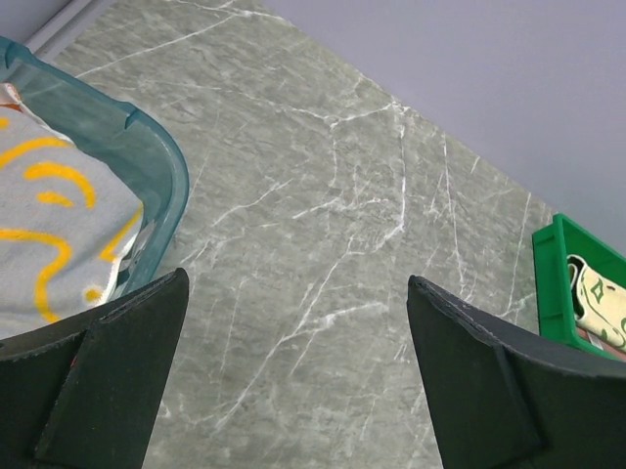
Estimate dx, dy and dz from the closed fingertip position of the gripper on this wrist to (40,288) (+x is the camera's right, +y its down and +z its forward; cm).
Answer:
(-20.0, 2.2, 13.9)

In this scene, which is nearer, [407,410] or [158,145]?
[158,145]

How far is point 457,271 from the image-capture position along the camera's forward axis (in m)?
0.585

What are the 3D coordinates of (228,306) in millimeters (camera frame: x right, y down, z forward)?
(-86, 71, 395)

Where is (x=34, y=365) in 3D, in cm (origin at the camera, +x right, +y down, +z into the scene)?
(-5.0, 2.3, 6.9)

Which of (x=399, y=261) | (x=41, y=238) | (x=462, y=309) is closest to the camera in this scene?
(x=462, y=309)

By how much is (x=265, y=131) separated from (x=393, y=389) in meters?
0.362

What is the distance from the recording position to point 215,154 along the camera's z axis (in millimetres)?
457

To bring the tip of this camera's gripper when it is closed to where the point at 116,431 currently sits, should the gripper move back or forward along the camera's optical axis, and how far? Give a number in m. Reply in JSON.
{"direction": "back", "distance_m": 0.052}

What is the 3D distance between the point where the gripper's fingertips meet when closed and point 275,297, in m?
0.281

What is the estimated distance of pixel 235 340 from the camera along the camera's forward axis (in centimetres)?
38.5

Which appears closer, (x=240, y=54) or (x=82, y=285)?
(x=82, y=285)

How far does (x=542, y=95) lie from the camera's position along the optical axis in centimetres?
62.0

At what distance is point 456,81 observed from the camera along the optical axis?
2.085 feet

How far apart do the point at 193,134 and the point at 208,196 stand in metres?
0.083

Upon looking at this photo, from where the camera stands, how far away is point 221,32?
1.761ft

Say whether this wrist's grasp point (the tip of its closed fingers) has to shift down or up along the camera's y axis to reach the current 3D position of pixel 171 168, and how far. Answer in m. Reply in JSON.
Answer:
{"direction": "up", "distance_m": 0.077}

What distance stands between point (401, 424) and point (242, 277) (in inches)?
9.86

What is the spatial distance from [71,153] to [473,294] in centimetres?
54.4

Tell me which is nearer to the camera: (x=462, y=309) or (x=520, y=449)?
(x=520, y=449)

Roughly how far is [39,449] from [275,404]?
1.091ft

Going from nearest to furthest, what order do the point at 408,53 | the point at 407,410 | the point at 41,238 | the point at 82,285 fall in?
the point at 41,238, the point at 82,285, the point at 407,410, the point at 408,53

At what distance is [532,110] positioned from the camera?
0.646 metres

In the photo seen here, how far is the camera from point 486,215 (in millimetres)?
680

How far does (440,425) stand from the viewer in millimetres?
112

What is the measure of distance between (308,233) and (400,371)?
8.02 inches

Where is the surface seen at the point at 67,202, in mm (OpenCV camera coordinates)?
(-197, -28, 306)
